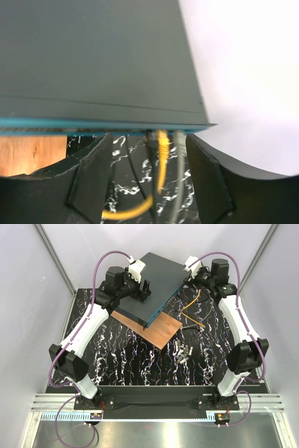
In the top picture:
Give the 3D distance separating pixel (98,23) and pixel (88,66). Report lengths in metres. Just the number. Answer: 0.054
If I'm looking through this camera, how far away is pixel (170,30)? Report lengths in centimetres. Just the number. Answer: 25.8
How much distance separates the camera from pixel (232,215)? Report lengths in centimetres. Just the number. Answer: 6.8
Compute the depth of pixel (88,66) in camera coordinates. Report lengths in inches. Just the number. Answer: 6.5
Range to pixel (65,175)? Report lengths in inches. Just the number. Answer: 2.7
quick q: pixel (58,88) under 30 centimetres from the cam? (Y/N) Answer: Y
